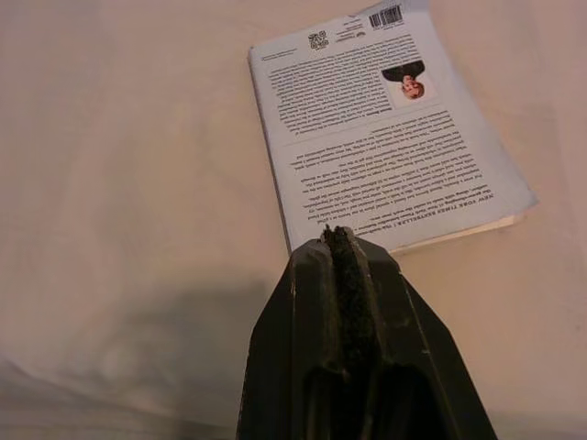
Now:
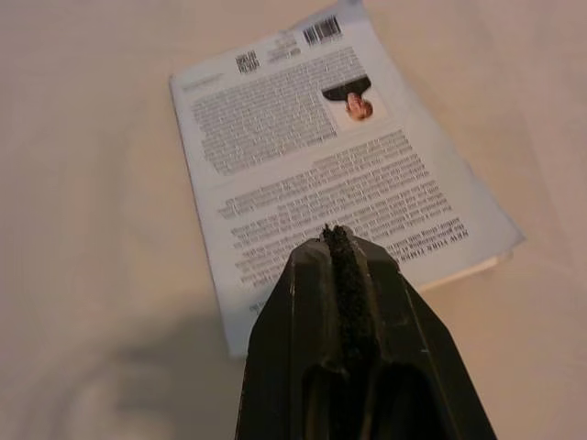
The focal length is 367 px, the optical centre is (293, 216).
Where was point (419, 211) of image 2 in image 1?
[455, 176]
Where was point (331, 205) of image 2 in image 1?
[384, 167]
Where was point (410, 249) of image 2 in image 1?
[445, 205]
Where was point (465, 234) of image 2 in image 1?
[491, 196]
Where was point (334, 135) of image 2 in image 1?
[390, 110]
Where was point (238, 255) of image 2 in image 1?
[306, 199]
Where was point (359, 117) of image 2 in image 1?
[412, 96]
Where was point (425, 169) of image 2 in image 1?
[463, 144]
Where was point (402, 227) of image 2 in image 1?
[440, 188]
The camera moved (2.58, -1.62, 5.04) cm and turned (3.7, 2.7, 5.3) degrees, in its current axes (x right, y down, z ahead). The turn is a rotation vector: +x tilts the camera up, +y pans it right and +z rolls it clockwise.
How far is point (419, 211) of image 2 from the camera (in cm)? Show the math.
Match in image 1: (455, 176)
Lens distortion: small
Corrected for the turn = (455, 176) rotated by (-3.7, -2.7, -5.3) degrees = (431, 187)
Parallax in y = 187 - 211 = -24 px
Pixels from centre = 187 - 216 = -29 px
Depth = (focal length × move down - pixels from centre × move ahead) / parallax = (367 × (-1.62) - (-29) × 5.04) / (-24) = (-594.54 - (-146.16)) / (-24) = -448.38 / (-24) = 18.7 cm
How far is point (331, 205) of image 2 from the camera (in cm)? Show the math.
Match in image 1: (384, 167)
Lens distortion: small
Corrected for the turn = (384, 167) rotated by (-3.7, -2.7, -5.3) degrees = (362, 184)
Parallax in x = 362 - 331 = 31 px
Pixels from centre = 362 - 293 = 69 px
Depth = (focal length × move right - pixels from centre × move ahead) / parallax = (367 × 2.58 - 69 × 5.04) / 31 = (946.86 - 347.76) / 31 = 599.1 / 31 = 19.3 cm
